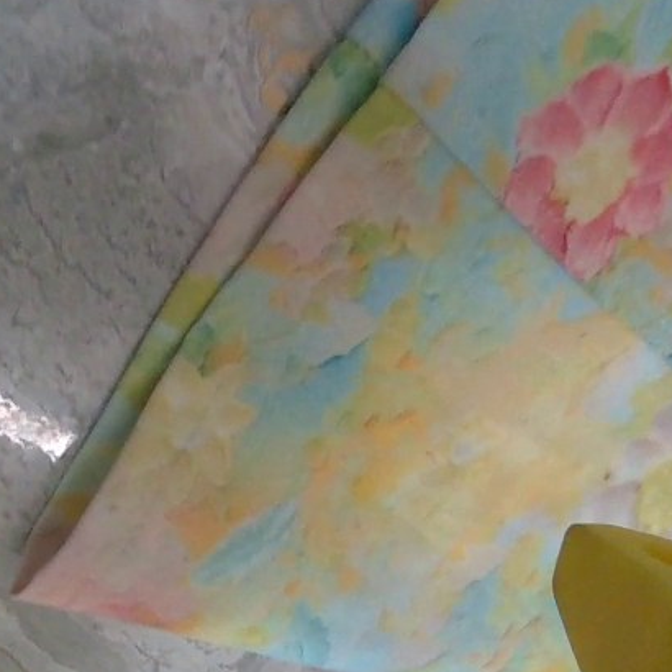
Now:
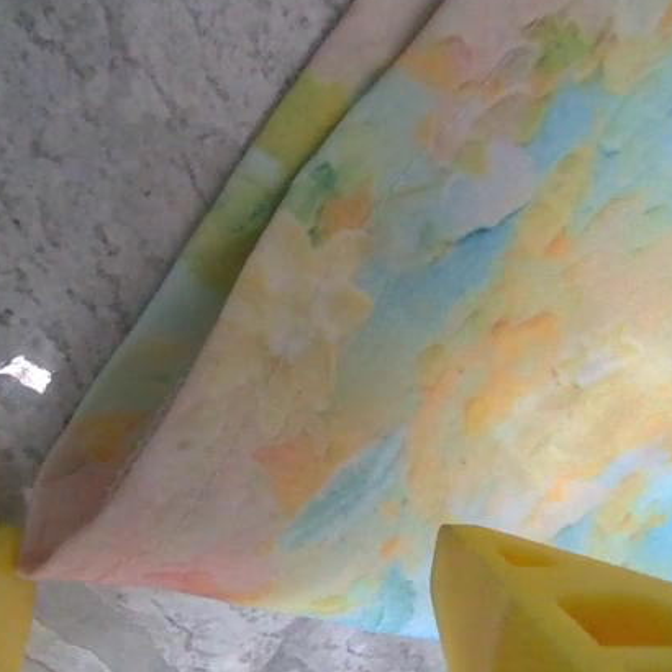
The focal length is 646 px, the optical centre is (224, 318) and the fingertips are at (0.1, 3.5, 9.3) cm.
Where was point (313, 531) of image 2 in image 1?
[221, 572]
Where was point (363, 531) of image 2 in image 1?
[265, 575]
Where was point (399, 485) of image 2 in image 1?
[295, 541]
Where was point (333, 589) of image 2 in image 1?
[250, 621]
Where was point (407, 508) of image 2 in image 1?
[304, 559]
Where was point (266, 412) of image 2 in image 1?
[174, 486]
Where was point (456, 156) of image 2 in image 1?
[303, 312]
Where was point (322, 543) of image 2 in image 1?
[230, 582]
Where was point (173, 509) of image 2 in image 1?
[108, 552]
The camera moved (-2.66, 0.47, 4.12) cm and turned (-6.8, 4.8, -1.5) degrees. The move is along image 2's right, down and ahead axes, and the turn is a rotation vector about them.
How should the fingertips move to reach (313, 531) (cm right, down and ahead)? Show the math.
Match in image 1: (221, 572)
Lens distortion: small
With the camera's turn undone = (221, 572) rotated by (6.8, -4.8, 1.5) degrees = (162, 487)
Parallax in x = 162 − 313 = -151 px
Pixels from centre = 162 − 224 = -62 px
Depth = (focal length × move right − pixels from centre × move ahead) / parallax = (646 × (-2.66) − (-62) × 4.12) / (-151) = (-1718.36 − (-255.44)) / (-151) = -1462.92 / (-151) = 9.7 cm
Right of the camera = (x − centre x) × depth / focal length = (313 − 224) × 9.7 / 646 = 1.3 cm
Down from the camera = (y − centre y) × depth / focal length = (531 − 318) × 9.7 / 646 = 3.2 cm
From the fingertips = (right, down, depth) − fingertips = (1.3, 3.2, 9.7) − (0.1, 3.5, 9.3) = (1.2, -0.3, 0.4) cm
Between the fingers? yes
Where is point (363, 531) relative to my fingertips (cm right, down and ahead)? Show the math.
Match in image 1: (265, 575)
Lens distortion: small
With the camera's turn undone = (265, 575) rotated by (6.8, -4.8, 1.5) degrees = (205, 490)
Parallax in x = 205 − 363 = -158 px
Pixels from centre = 205 − 224 = -19 px
Depth = (focal length × move right − pixels from centre × move ahead) / parallax = (646 × (-2.66) − (-19) × 4.12) / (-158) = (-1718.36 − (-78.28)) / (-158) = -1640.08 / (-158) = 10.4 cm
Right of the camera = (x − centre x) × depth / focal length = (363 − 224) × 10.4 / 646 = 2.2 cm
Down from the camera = (y − centre y) × depth / focal length = (531 − 318) × 10.4 / 646 = 3.4 cm
From the fingertips = (right, down, depth) − fingertips = (2.2, 3.4, 10.4) − (0.1, 3.5, 9.3) = (2.1, -0.1, 1.1) cm
Between the fingers? maybe
